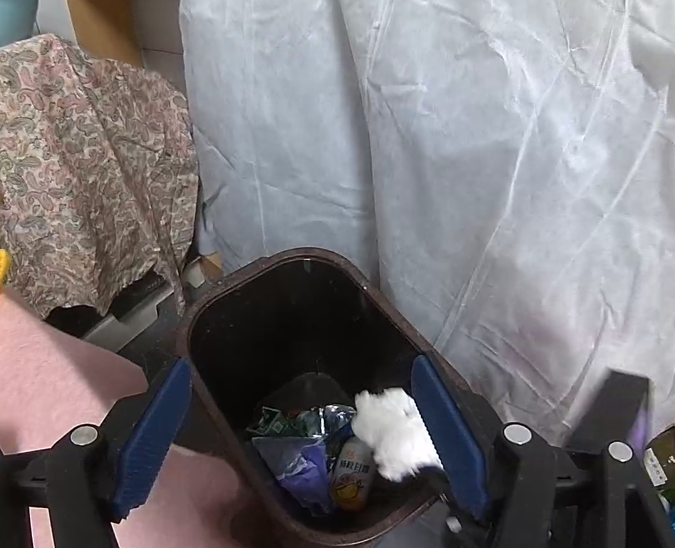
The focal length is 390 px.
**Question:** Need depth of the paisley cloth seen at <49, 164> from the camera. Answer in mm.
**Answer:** 476 millimetres

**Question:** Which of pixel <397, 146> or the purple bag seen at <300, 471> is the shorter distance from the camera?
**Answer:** pixel <397, 146>

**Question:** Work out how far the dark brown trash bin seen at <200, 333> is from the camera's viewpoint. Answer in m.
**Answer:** 0.392 metres

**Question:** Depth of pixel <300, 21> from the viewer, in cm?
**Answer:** 31.8 centimetres

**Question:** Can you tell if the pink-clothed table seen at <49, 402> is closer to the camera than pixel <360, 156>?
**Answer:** yes

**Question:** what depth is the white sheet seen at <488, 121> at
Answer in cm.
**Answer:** 25.5 centimetres

